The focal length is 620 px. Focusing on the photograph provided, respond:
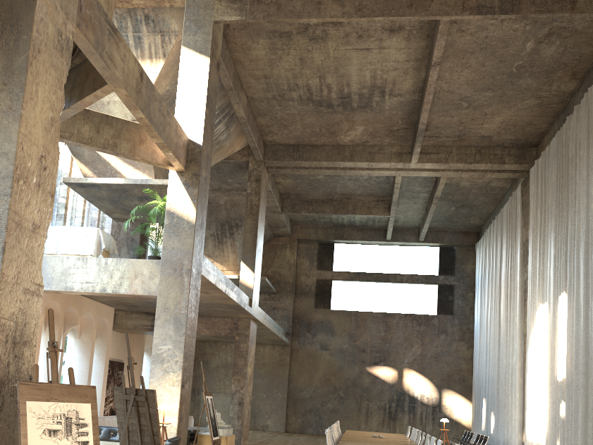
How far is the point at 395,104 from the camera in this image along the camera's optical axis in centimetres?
1704

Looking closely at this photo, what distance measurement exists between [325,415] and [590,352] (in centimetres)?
1578

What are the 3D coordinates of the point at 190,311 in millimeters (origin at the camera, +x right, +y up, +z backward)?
(-1990, -1649, -11422)

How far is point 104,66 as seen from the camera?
27.8 feet

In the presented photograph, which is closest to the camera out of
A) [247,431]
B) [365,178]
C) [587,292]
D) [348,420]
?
[587,292]

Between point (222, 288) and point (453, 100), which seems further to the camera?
point (453, 100)

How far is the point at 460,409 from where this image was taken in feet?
85.3

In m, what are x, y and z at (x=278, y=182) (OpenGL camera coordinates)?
(-0.68, 1.44, -23.27)

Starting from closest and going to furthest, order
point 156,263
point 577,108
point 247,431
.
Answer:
1. point 156,263
2. point 577,108
3. point 247,431

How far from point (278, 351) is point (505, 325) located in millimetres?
10492

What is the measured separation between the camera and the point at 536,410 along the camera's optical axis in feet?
52.3

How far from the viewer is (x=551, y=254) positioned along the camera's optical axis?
16.0m

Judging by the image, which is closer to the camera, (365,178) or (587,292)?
(587,292)

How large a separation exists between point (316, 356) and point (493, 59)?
16.1m

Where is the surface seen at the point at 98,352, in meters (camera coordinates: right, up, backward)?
(-5.85, -3.79, -17.76)

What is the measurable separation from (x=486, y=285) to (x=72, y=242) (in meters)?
16.3

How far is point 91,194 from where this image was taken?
1542 centimetres

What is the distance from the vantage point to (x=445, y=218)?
26.2 meters

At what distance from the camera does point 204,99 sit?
1244cm

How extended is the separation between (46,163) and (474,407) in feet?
75.8

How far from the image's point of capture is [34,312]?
16.1 ft

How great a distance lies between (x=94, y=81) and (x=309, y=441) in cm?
1672

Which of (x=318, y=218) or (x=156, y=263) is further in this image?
(x=318, y=218)
